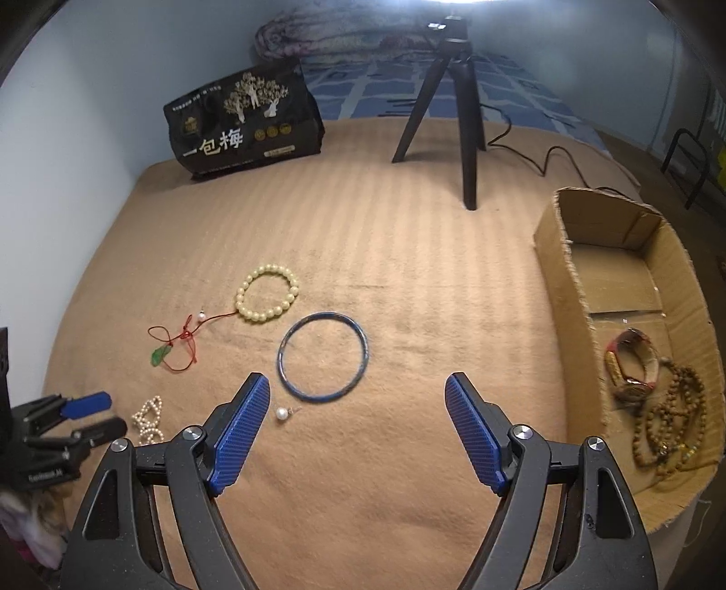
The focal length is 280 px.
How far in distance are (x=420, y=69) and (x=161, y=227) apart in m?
0.796

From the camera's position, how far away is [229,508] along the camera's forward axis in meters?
0.149

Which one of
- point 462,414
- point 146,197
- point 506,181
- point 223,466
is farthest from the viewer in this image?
point 146,197

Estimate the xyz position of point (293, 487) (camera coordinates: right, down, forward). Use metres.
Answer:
(-0.043, 0.126, 0.156)

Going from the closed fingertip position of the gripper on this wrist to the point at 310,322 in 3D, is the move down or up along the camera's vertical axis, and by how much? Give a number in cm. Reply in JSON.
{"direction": "up", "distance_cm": 2.0}

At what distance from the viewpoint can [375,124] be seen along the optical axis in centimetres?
37.0

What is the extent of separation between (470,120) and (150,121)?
691 millimetres

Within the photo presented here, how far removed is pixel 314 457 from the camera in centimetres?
16.5

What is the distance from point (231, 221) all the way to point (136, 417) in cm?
24.9

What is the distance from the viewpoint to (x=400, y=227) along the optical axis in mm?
255

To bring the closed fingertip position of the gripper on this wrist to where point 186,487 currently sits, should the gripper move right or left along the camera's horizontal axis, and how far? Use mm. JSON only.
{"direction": "left", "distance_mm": 44}

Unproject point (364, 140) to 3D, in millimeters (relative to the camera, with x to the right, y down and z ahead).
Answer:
(10, -230, 352)

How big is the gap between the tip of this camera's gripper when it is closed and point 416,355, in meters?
0.074

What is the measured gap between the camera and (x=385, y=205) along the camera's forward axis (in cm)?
27.4

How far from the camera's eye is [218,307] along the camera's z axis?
0.243 m

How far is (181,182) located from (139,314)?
11.03 inches

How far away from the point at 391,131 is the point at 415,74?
444 millimetres

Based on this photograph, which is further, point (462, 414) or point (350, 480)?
point (350, 480)

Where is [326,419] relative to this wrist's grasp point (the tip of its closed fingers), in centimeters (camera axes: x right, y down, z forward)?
(-2.2, 4.4, 4.8)

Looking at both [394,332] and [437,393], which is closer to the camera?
[437,393]

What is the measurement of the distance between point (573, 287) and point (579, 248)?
0.366ft

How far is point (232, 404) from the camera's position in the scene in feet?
0.289

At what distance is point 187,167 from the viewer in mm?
355

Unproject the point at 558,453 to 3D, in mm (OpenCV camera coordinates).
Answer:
(63, 47, 60)

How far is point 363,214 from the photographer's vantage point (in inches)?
10.69

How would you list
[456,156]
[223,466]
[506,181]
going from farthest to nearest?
[456,156] → [506,181] → [223,466]

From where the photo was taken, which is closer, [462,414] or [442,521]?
[462,414]
